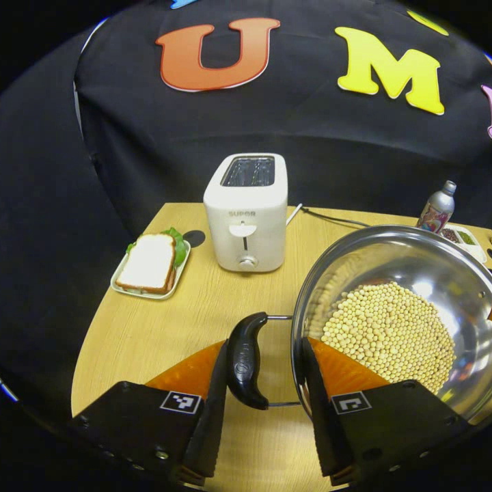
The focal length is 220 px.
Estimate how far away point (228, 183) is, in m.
0.311
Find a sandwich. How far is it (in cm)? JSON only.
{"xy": [157, 251], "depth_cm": 35.3}
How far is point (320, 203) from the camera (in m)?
0.652
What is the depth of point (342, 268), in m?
0.201
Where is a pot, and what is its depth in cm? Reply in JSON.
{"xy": [385, 253], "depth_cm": 21.6}
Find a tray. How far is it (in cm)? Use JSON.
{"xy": [139, 292], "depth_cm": 31.7}
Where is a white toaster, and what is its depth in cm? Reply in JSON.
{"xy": [245, 192], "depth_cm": 29.1}
